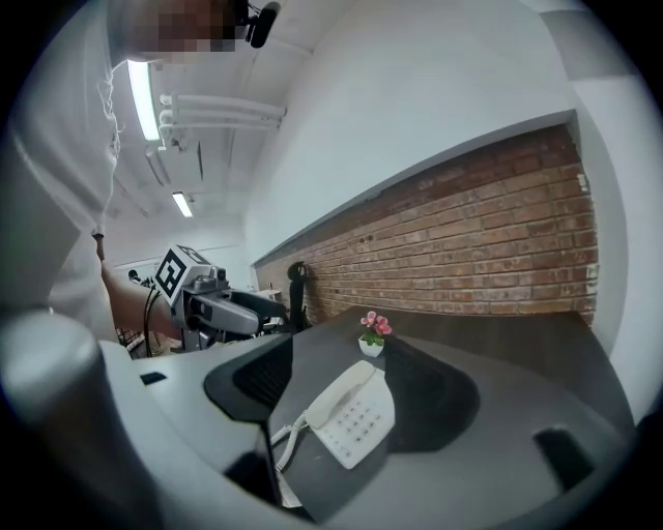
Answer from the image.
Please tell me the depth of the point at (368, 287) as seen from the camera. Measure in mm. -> It's roughly 1014 mm from the lens.
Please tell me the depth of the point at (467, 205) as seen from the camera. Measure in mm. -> It's roughly 506 mm from the lens.
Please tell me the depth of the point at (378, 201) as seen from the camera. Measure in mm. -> It's roughly 846 mm from the lens.
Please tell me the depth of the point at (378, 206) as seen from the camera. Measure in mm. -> It's roughly 852 mm from the lens.
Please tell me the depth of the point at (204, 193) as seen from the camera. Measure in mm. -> It's roughly 2696 mm from the lens.
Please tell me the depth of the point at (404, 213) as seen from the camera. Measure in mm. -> It's roughly 740 mm from the lens.
